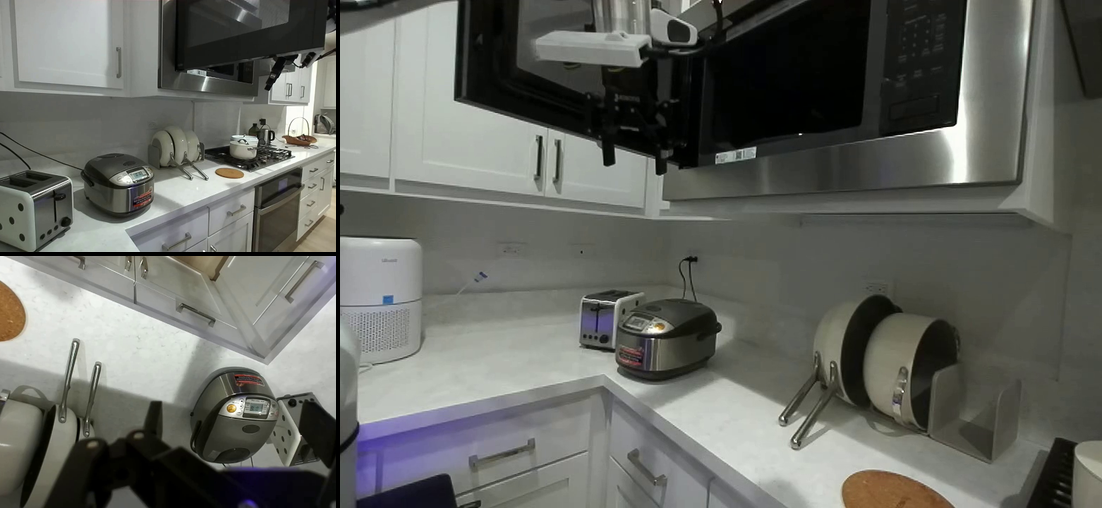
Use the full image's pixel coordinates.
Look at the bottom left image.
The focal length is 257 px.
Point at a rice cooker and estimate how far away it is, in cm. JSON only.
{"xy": [226, 435], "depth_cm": 78.0}
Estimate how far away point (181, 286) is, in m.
1.08
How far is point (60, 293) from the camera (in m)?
0.60
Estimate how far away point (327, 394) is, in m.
1.03
